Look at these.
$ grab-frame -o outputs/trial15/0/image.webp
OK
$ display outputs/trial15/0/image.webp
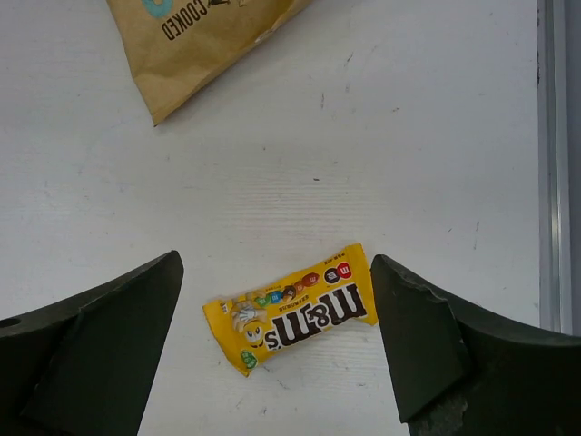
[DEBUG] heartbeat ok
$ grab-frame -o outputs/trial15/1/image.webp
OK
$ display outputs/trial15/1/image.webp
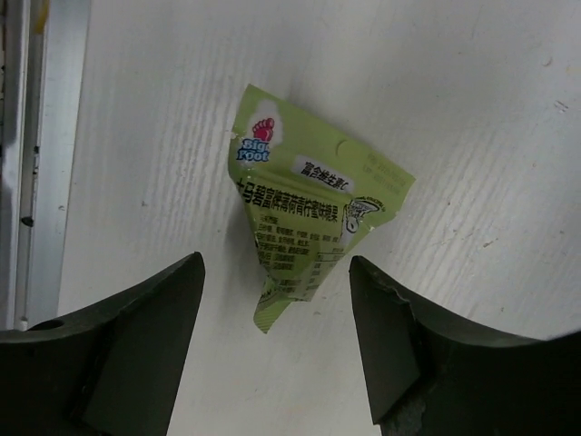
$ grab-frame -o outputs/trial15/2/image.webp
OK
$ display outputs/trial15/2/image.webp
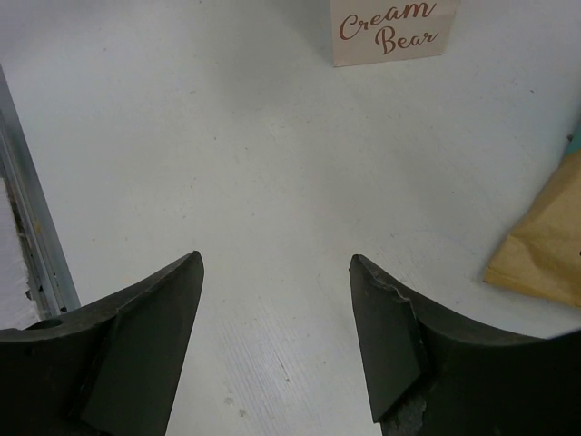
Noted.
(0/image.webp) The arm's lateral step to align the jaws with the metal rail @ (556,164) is 238 mm right.
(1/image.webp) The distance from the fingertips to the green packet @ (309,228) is 24 mm.
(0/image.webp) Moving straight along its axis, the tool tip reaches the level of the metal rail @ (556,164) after 155 mm.
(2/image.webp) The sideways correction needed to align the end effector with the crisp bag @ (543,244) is 202 mm right.
